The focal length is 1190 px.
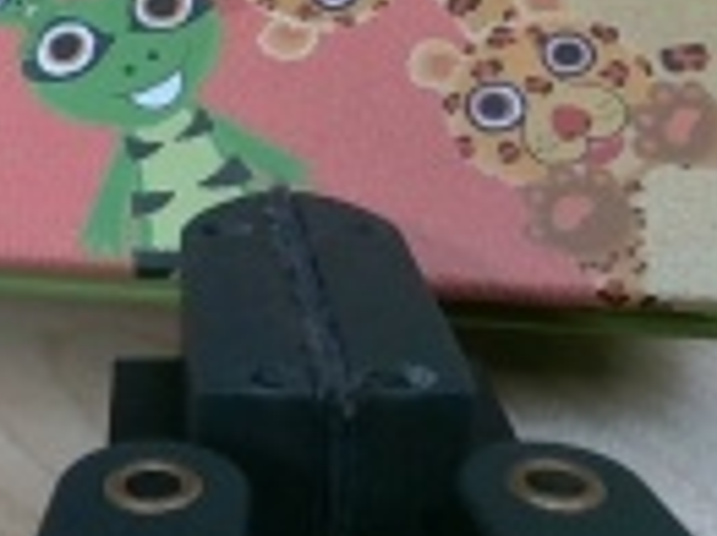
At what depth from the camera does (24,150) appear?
4.27 inches

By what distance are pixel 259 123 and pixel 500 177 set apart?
22 millimetres

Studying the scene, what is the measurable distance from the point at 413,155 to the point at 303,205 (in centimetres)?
1.3

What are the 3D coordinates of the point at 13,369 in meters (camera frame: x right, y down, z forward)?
(-0.038, 0.011, 0.128)

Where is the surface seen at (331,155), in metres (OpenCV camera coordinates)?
(-0.003, -0.010, 0.106)

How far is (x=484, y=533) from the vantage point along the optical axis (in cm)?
6.7

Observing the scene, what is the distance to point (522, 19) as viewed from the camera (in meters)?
0.113

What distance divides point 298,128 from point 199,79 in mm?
11

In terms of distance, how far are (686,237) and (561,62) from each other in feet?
0.064

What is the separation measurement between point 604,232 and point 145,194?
0.040 meters

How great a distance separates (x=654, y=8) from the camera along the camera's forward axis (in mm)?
113

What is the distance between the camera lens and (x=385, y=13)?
114 mm

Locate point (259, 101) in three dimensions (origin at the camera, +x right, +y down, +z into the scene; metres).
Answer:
(-0.009, -0.016, 0.110)

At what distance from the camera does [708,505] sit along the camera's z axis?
0.123 metres

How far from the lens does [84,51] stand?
0.373 feet

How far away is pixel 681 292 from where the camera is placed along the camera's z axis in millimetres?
101

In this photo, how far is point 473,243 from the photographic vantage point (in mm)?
102
